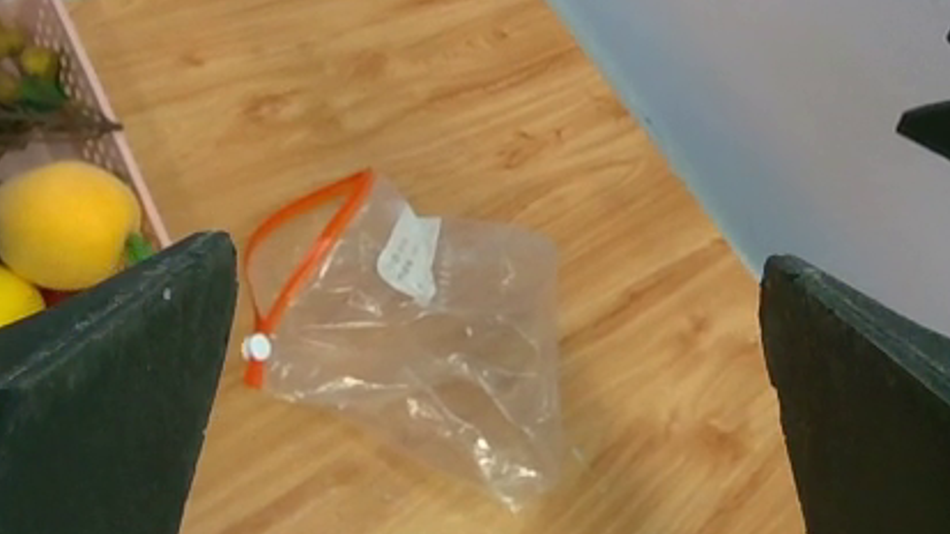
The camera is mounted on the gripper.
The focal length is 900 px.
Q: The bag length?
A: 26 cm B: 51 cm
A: A
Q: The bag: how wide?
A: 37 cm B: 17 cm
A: B
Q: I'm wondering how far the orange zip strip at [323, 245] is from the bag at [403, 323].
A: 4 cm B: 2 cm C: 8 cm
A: C
